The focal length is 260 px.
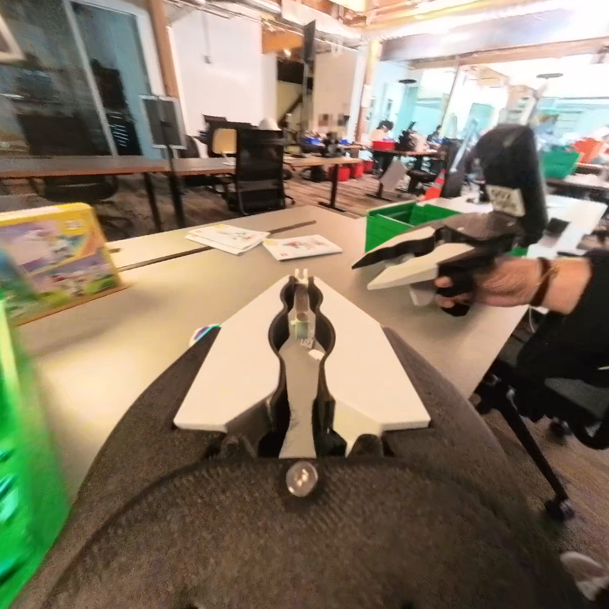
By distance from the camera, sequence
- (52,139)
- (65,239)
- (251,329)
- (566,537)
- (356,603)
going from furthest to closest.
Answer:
(52,139) > (566,537) > (65,239) > (251,329) > (356,603)

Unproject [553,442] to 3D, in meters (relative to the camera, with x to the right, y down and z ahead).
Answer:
(1.059, 0.587, 1.089)

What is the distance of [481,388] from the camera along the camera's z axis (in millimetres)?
1051

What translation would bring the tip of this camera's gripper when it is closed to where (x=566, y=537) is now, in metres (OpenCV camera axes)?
(0.854, 0.774, 0.682)

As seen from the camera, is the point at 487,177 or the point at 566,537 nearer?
the point at 487,177

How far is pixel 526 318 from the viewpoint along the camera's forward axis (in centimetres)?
63.3

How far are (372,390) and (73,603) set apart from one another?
6.6cm

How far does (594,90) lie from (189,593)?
23.905 ft

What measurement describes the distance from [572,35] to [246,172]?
5891 mm

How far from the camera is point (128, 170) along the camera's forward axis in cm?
187.0

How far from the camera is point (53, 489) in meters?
0.183

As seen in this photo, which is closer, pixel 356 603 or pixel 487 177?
pixel 356 603

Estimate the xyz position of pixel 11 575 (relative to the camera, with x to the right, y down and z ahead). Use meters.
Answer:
(-0.197, 0.182, 0.172)

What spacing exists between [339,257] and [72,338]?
1.687 ft

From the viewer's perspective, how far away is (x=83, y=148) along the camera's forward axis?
2.401 metres

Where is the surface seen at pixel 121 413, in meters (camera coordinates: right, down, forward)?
(-0.193, 0.116, 0.271)

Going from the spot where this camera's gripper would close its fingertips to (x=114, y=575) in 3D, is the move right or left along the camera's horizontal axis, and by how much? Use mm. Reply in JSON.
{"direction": "left", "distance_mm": 29}

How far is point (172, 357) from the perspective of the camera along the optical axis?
33.8 cm

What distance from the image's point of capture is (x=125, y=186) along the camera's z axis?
14.127ft

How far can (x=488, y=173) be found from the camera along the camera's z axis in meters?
0.247

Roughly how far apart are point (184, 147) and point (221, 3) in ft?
16.755

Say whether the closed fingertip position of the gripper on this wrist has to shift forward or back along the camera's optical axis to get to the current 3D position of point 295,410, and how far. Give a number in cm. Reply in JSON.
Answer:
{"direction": "forward", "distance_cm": 13.2}

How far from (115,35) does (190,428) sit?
6906 millimetres

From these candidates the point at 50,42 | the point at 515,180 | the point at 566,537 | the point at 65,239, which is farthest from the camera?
the point at 50,42

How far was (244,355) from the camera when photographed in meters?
0.083

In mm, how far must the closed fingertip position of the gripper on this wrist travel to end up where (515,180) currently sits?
222

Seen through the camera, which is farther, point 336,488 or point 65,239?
point 65,239
